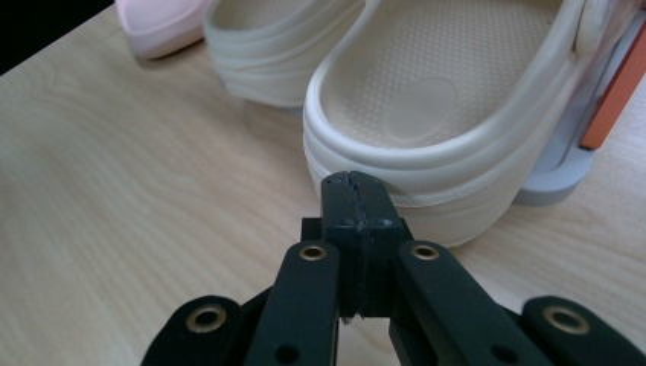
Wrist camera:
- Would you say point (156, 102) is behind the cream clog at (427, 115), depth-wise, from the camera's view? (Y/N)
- Y.
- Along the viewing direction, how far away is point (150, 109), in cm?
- Around 25.6 centimeters.
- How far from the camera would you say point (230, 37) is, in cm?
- Around 16.5 centimeters.
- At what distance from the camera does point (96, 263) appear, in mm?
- Around 184 millimeters.
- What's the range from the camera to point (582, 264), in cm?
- Around 12.9 centimeters.
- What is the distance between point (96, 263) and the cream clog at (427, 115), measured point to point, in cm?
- Around 19.0 centimeters.
